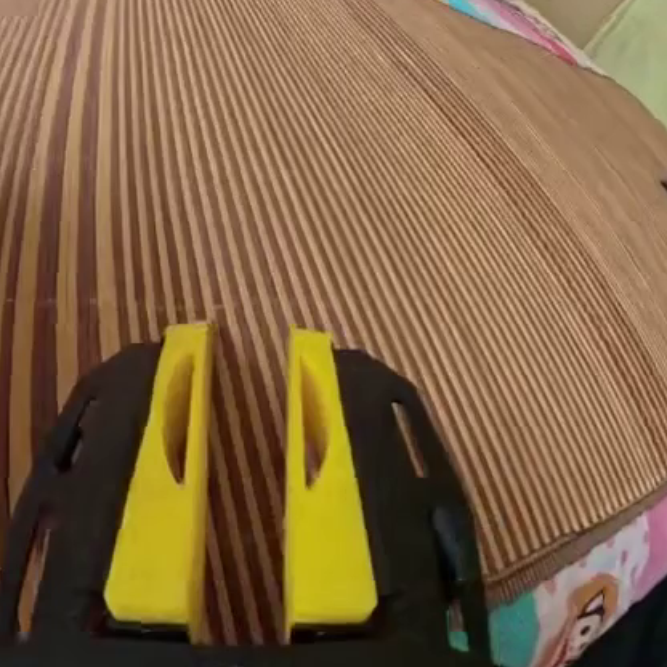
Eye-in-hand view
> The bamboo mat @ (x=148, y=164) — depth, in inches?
9.2
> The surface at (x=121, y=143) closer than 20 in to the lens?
Yes.
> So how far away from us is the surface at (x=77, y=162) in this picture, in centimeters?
21.2
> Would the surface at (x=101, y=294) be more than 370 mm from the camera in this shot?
No.
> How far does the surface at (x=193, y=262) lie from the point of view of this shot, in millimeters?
210
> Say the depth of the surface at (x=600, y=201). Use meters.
0.502
